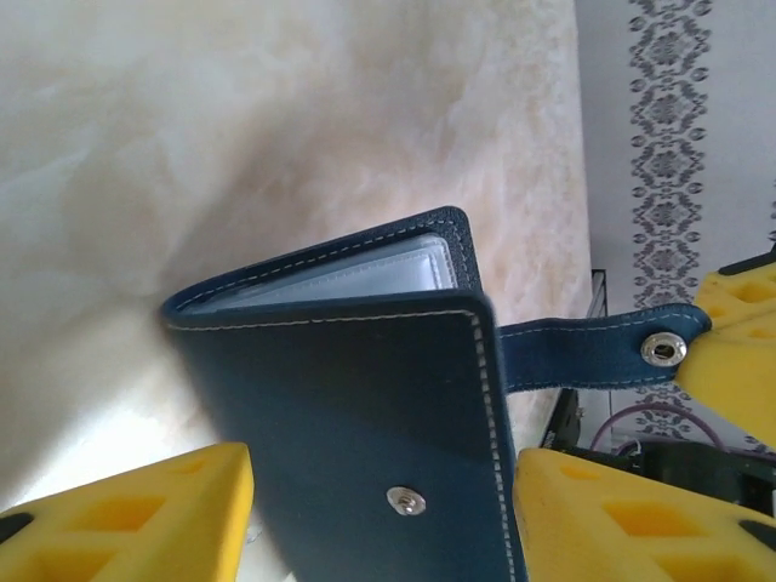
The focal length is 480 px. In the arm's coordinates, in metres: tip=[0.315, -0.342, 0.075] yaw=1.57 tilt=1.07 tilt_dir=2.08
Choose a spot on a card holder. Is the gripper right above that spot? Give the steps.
Card holder: at (352, 357)
Where the gripper would land: (235, 432)
Offset right in the picture ≈ -0.001 m
Offset up in the picture ≈ 0.022 m
Picture right, in the arm's axes = (cos(yaw), sin(yaw)) = (cos(1.57), sin(1.57)) = (0.001, 1.000)
Picture up, in the arm's axes = (-sin(yaw), cos(yaw)) = (-1.000, 0.001)
Move = offset right * picture right + offset up * picture up = -0.001 * (0.001, 1.000) + 0.022 * (-1.000, 0.001) = (-0.022, -0.001) m
Goal = tip + move = (0.315, -0.342) + (-0.022, -0.001) = (0.293, -0.343) m
Distance to move = sqrt((-0.022)^2 + (-0.001)^2) = 0.022 m
Lined up (within 0.02 m)? 0.022 >= 0.02, so no
